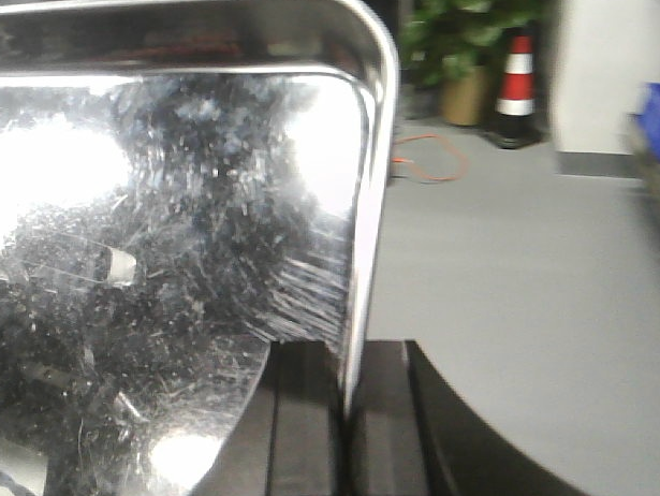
camera-to-spot at pixel [517, 492] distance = 2.8 inches
farthest of the spot at pixel [230, 103] and the spot at pixel [350, 449] = the spot at pixel [230, 103]
the spot at pixel [321, 256] range from camera = 5.4 inches
the spot at pixel [283, 45] or the spot at pixel [386, 429] in front = the spot at pixel [386, 429]
the spot at pixel [502, 454] distance to camera = 3.2 inches
Euclidean the spot at pixel [386, 429]–the spot at pixel [517, 492] = 1.0 inches
the spot at pixel [283, 45] → the spot at pixel [350, 449] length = 3.6 inches
3D dist the spot at pixel [321, 256] to the spot at pixel [230, 103] = 1.8 inches
